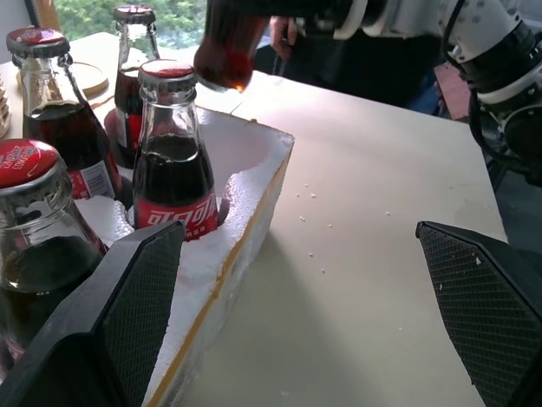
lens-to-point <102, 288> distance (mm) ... 63
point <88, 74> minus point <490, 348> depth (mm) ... 450
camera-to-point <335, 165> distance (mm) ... 447
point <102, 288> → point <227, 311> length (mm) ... 197
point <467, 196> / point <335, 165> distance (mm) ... 174
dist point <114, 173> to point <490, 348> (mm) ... 229
